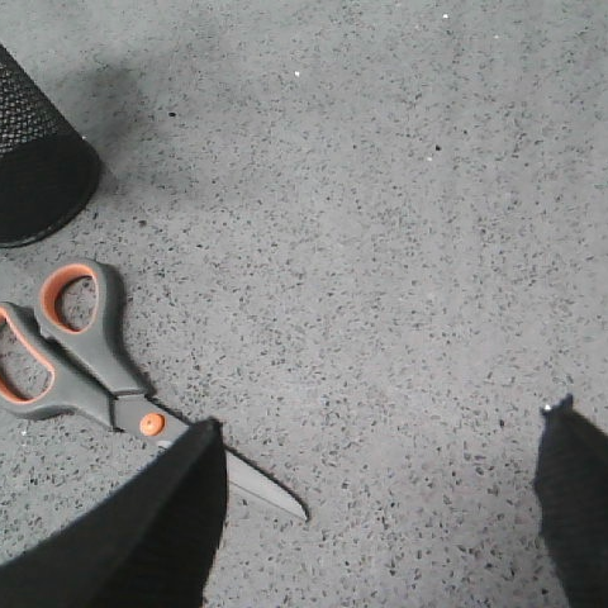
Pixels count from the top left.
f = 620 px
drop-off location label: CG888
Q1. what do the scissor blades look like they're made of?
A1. metal, probably steel

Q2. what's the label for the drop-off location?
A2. the drop-off location label is CG888.

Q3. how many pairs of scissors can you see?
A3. just one

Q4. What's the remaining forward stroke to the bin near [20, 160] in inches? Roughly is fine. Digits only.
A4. 9

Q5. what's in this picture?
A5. a pair of grey and orange scissors lies on a speckled grey surface near a black mesh container, with dark gripper fingers at the bottom edges.

